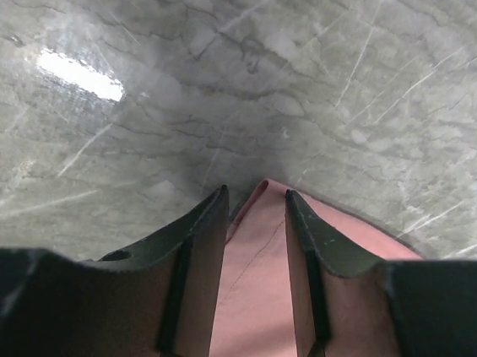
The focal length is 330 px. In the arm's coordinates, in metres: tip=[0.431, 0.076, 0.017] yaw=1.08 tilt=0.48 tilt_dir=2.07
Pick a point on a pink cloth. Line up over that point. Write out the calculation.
Pink cloth: pixel (254, 311)
Spot straight below the gripper: (253, 189)
Gap right in the image ≈ 0.000 m
Gap up in the image ≈ -0.089 m
Image right, in the arm's axes = (cos(yaw), sin(yaw)) = (cos(1.08), sin(1.08)) = (0.471, 0.882)
Image up, in the arm's axes = (-sin(yaw), cos(yaw)) = (-0.882, 0.471)
Move = gap right * image right + gap up * image up = 0.000 * (0.471, 0.882) + (-0.089) * (-0.882, 0.471) = (0.078, -0.042) m
Target = tip + move = (0.431, 0.076) + (0.078, -0.042) = (0.509, 0.034) m
Length of the move = sqrt(0.078^2 + (-0.042)^2) = 0.089 m
Lined up already (within 0.02 m)? 0.089 >= 0.02, so no
